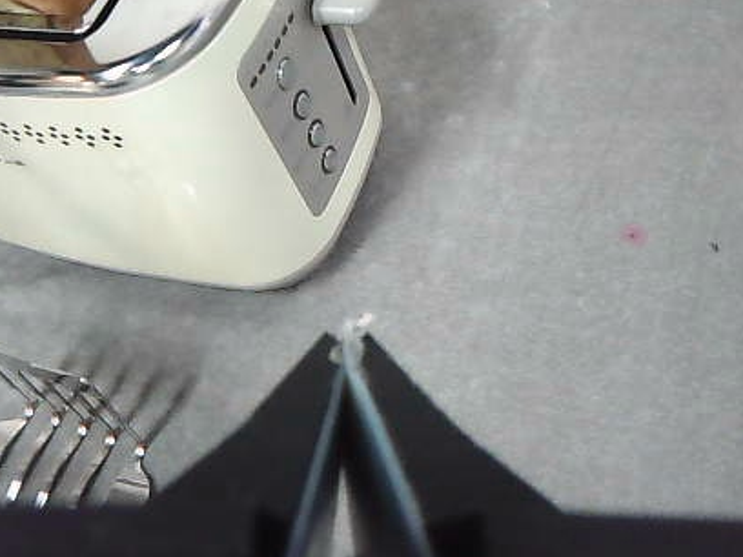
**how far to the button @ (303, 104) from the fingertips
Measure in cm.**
Around 25.1 centimetres.

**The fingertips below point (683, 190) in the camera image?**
Yes.

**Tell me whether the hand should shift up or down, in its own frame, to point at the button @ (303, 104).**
Down.

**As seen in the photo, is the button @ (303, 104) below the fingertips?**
No.

